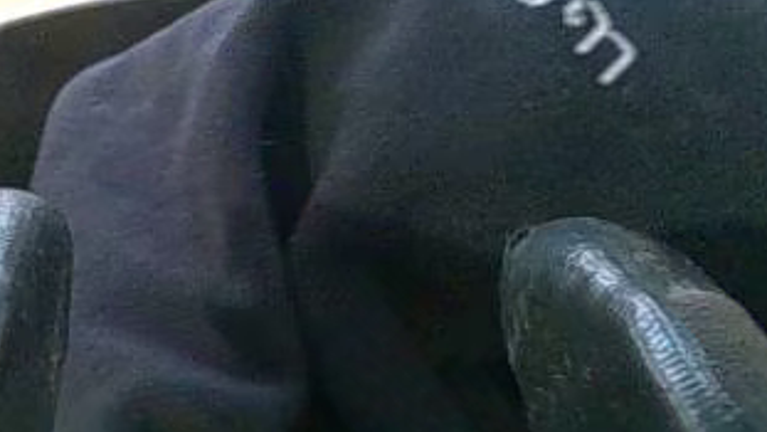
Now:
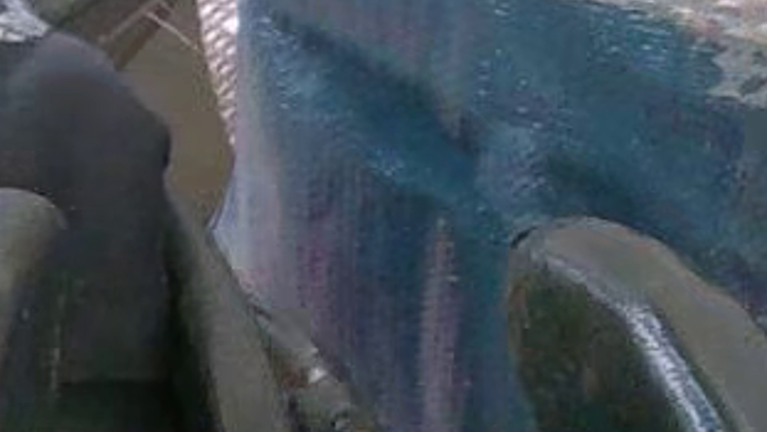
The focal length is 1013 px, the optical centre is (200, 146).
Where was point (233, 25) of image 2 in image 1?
hidden
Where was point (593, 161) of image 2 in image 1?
out of view
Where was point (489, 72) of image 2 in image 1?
out of view
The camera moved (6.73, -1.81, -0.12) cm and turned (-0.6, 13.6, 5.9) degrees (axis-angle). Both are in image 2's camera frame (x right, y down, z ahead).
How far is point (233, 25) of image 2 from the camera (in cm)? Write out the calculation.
In image 1: hidden, so can't triangulate
Depth: about 36.5 cm
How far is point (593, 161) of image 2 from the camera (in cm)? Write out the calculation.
In image 1: out of view, so can't triangulate
Depth: about 28.1 cm
